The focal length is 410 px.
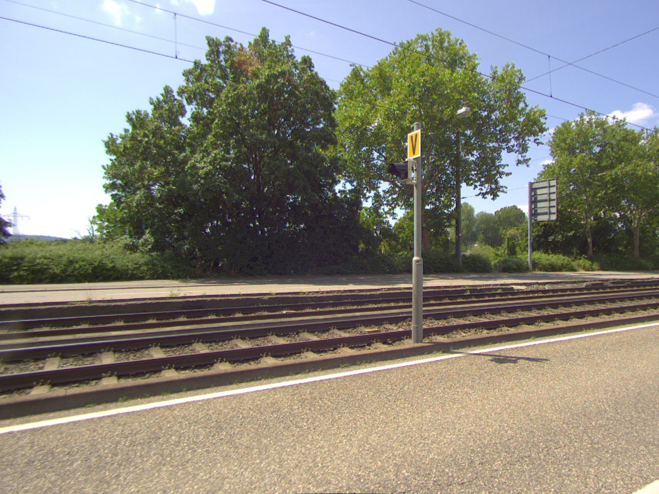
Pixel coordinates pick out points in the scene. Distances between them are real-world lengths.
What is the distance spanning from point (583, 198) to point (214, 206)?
4095cm

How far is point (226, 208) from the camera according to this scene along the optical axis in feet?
75.4

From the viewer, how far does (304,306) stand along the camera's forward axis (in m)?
11.5

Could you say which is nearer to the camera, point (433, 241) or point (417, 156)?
point (417, 156)

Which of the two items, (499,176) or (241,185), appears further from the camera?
(499,176)

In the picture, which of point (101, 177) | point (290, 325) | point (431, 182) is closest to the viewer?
point (290, 325)

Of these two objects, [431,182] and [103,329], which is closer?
[103,329]

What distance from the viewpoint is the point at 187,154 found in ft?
67.7

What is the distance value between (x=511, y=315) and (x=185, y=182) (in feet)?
50.3

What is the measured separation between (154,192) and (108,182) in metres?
5.69

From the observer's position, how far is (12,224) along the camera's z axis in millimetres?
23684

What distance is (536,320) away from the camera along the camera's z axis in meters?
9.27

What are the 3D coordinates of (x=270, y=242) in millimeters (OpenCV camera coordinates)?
(-3377, -248, 23588)

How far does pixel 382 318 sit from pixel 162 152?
14.8 metres

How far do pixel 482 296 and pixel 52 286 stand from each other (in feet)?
55.4

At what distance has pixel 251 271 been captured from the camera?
75.5 ft

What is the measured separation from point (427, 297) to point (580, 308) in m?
4.61

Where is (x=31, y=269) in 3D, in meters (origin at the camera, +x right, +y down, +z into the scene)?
(-12.72, 0.90, 17.80)

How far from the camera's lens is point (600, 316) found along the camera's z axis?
10009mm

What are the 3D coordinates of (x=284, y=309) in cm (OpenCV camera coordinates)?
(-122, 165, 1114)

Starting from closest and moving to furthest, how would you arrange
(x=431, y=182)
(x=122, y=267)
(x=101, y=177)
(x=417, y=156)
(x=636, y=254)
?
(x=417, y=156), (x=122, y=267), (x=101, y=177), (x=431, y=182), (x=636, y=254)

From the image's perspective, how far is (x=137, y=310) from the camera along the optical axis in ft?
32.8

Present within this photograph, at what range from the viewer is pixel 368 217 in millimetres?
39008
